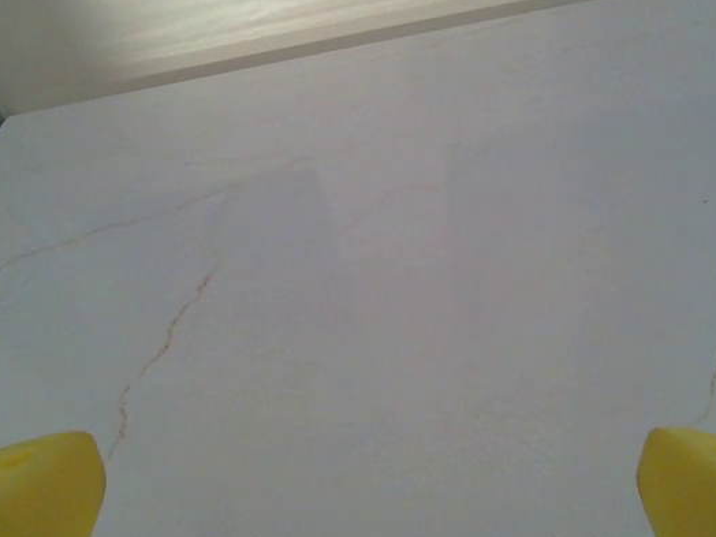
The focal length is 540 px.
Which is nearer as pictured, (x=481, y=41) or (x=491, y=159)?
(x=491, y=159)

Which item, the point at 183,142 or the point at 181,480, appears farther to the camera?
the point at 183,142

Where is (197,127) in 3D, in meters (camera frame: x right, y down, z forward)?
(-0.108, -0.095, 0.359)

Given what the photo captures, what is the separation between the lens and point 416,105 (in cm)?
32.6

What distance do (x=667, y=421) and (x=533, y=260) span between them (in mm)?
79

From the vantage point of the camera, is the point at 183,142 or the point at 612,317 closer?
the point at 612,317

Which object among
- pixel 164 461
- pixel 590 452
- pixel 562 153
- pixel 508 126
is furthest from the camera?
pixel 508 126

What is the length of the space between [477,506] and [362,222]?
0.459ft

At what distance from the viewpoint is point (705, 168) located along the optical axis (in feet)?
0.789

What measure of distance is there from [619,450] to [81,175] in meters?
0.334

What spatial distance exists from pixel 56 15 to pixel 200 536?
41.5 centimetres

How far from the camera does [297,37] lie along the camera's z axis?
1.404ft

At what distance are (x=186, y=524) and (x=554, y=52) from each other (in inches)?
13.03

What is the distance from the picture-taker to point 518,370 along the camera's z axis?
18.8 centimetres

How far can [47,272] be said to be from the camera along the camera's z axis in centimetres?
27.7

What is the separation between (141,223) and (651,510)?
270 mm

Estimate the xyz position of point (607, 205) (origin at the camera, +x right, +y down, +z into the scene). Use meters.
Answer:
(0.110, -0.028, 0.235)

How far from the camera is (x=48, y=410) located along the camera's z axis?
21.4 cm

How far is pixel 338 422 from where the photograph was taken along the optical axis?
0.187 m

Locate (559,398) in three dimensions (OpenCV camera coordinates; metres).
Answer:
(0.067, 0.043, 0.178)

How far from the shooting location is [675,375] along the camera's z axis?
17.6 centimetres

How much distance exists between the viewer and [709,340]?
0.596ft

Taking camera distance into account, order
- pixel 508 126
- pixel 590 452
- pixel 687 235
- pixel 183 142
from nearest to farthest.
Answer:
1. pixel 590 452
2. pixel 687 235
3. pixel 508 126
4. pixel 183 142
